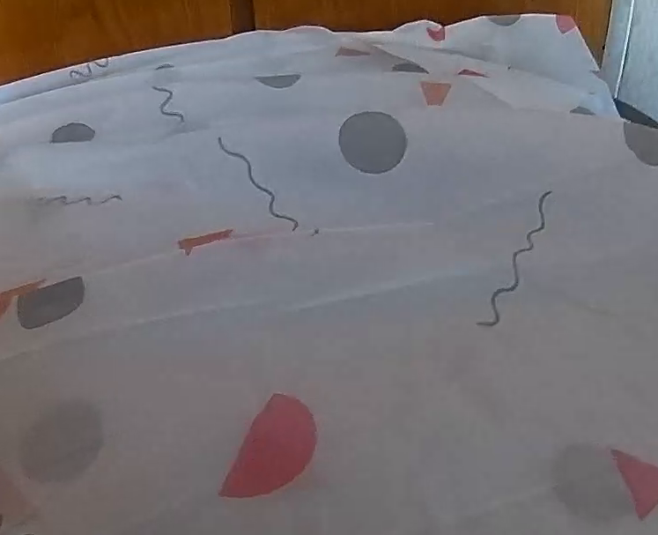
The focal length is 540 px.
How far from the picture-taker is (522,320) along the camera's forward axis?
19.6 centimetres

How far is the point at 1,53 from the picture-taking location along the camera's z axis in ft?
1.279

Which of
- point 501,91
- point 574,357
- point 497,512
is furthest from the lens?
point 501,91

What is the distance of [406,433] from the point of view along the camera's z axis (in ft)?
0.505

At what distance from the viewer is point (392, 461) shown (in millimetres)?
146

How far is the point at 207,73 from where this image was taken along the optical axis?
405 millimetres

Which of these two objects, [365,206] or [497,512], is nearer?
[497,512]

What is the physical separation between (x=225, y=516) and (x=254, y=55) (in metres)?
0.391

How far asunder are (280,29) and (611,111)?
28.8 centimetres

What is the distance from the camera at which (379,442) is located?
15.1 centimetres

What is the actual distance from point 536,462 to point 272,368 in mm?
89

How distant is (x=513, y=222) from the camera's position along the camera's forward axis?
238 mm

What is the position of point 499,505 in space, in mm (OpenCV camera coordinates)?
(49, 63, 135)

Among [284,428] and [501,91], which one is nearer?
[284,428]

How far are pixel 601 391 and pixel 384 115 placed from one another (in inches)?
6.01

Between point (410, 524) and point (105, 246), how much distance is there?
182 mm

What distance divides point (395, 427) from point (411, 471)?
1.6 cm

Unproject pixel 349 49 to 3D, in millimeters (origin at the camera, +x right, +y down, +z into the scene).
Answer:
(21, -186, 433)

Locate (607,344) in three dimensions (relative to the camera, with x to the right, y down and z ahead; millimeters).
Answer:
(109, 23, 190)

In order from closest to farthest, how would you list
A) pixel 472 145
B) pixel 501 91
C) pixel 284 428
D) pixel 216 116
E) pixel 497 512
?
pixel 497 512
pixel 284 428
pixel 472 145
pixel 216 116
pixel 501 91

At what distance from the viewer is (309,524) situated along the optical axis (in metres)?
0.129

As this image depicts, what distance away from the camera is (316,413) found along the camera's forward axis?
0.521 ft
